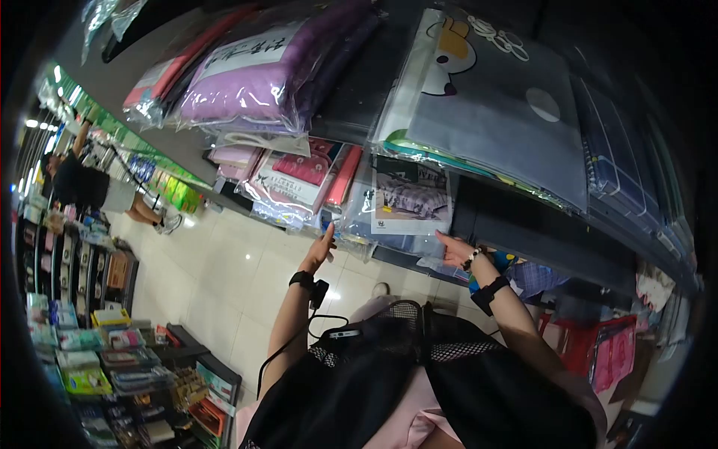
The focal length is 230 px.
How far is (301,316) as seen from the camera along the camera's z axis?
39.0cm

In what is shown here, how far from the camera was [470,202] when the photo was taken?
1.817ft

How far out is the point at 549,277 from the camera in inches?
24.11

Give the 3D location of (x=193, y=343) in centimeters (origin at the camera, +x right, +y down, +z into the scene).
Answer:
(-110.9, 79.7, 105.3)

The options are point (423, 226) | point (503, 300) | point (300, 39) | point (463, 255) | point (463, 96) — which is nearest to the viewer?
point (300, 39)

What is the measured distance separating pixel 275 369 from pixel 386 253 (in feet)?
3.105

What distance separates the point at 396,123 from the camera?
0.255 metres

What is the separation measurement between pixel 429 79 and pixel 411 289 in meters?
1.149

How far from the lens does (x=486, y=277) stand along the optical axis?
40.1 centimetres

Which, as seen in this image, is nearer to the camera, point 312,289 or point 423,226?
point 312,289

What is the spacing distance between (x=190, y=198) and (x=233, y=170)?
0.886 meters

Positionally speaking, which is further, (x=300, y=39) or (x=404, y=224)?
(x=404, y=224)

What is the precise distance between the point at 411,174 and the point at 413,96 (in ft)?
1.087

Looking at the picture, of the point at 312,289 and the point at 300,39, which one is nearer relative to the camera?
the point at 300,39

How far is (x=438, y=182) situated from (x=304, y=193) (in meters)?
0.340

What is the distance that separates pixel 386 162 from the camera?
22.83 inches

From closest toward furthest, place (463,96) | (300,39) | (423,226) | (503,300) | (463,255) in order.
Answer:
1. (300,39)
2. (463,96)
3. (503,300)
4. (463,255)
5. (423,226)

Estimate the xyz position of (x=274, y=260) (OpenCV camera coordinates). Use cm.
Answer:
(-53.8, 23.4, 132.9)

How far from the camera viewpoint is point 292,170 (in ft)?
1.896

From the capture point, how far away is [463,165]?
0.237 m

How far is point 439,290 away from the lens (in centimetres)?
123.8

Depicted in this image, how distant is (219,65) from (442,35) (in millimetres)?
341

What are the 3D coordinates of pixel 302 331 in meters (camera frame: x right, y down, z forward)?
(-0.106, 0.193, 0.365)
